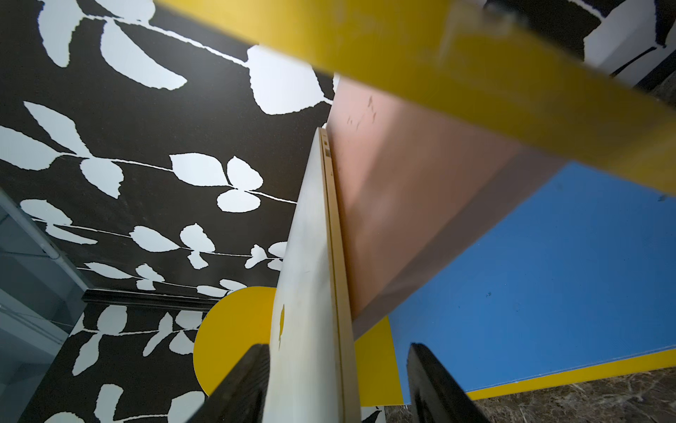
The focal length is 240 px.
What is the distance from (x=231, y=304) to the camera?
469mm

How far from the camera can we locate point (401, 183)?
8.6 centimetres

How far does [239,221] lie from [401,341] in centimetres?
42.3

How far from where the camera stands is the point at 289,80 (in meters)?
0.305

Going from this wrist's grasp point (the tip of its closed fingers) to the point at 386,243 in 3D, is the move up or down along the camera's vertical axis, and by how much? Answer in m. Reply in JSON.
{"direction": "up", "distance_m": 0.042}

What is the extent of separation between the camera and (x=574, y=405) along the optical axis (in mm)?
333

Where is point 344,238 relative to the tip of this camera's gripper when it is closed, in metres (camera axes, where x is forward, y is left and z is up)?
(0.033, -0.005, 0.040)

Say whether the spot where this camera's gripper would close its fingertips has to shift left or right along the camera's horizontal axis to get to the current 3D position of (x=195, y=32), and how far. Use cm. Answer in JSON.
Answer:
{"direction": "left", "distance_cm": 15.7}

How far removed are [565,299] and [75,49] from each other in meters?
0.609

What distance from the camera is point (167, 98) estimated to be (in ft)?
1.050

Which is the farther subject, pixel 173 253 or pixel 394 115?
pixel 173 253

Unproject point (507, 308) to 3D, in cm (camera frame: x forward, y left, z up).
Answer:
(30.5, -22.2, -11.0)

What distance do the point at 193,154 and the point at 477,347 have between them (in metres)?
0.511

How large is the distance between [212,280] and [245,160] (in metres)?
0.463

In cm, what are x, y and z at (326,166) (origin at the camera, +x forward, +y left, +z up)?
(17.0, 0.6, 3.4)

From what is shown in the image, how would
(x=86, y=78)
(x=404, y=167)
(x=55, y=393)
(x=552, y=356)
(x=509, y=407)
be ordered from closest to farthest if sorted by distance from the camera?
(x=404, y=167) → (x=552, y=356) → (x=86, y=78) → (x=509, y=407) → (x=55, y=393)

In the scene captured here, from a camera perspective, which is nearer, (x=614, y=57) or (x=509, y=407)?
(x=614, y=57)

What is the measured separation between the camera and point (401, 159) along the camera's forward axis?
0.289 feet

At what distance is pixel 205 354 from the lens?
408mm

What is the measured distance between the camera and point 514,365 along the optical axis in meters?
0.286

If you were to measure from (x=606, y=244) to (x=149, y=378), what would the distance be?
975mm

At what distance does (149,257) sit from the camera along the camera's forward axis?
0.613 m

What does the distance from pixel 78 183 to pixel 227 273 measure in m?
0.365

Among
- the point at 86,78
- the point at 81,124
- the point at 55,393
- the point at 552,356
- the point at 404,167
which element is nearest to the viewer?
the point at 404,167

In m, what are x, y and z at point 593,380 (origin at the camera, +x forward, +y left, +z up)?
(0.319, -0.349, -0.205)

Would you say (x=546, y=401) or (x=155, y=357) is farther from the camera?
(x=155, y=357)

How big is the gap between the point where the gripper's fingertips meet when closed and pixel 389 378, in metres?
0.472
